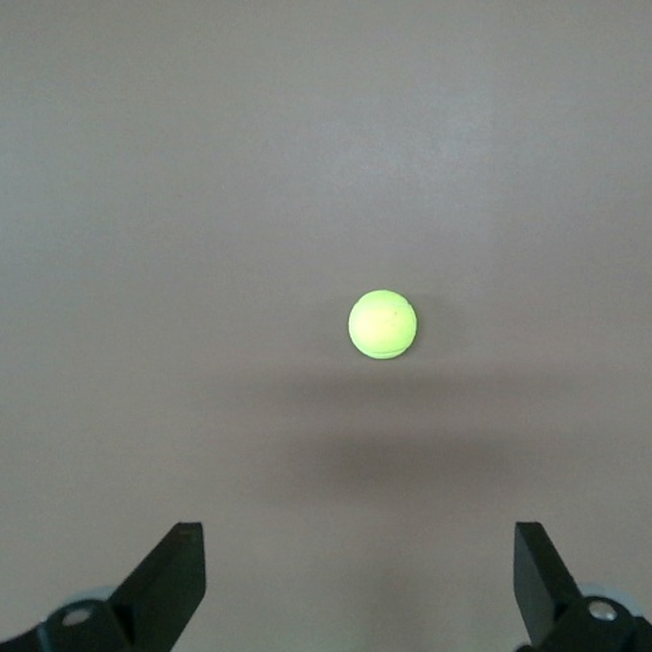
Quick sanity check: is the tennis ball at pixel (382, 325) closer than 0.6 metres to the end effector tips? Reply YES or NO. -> YES
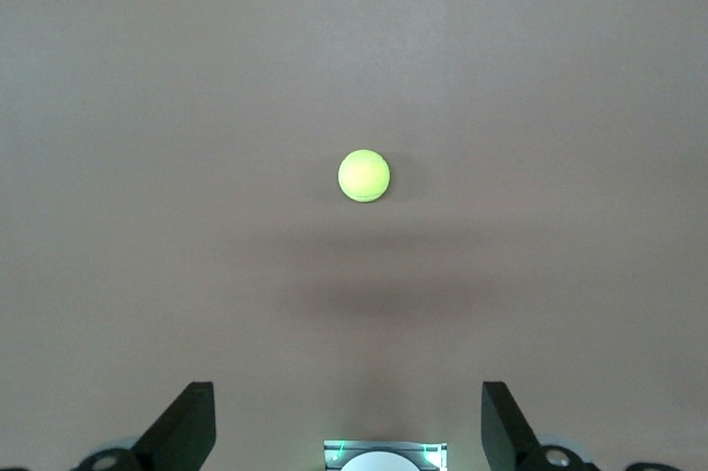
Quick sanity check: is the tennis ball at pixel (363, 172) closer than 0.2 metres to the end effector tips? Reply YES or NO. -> NO
